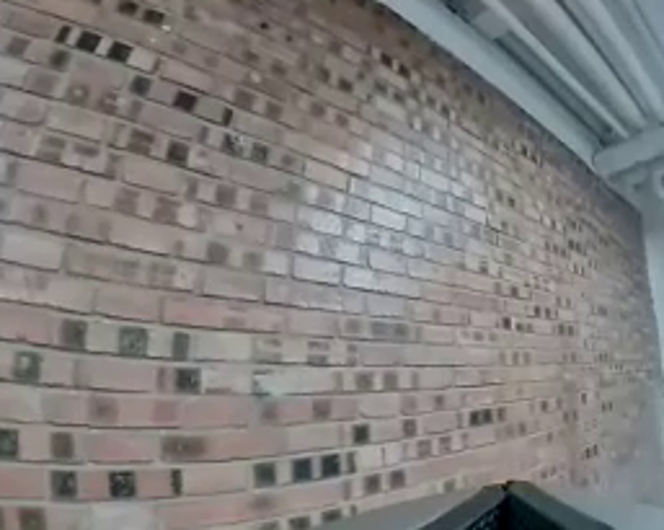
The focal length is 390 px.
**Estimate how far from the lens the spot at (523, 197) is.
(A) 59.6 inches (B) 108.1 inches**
A

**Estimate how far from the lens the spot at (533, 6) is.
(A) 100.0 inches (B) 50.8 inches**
B

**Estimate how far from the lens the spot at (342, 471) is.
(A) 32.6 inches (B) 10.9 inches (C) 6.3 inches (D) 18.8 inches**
A

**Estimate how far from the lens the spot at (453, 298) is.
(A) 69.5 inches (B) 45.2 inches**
B

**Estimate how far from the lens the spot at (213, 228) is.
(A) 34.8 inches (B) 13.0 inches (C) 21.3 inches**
A

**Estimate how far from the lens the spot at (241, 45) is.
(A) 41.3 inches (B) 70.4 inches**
A

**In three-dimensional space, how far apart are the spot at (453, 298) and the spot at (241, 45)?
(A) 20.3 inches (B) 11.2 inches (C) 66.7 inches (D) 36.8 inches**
D

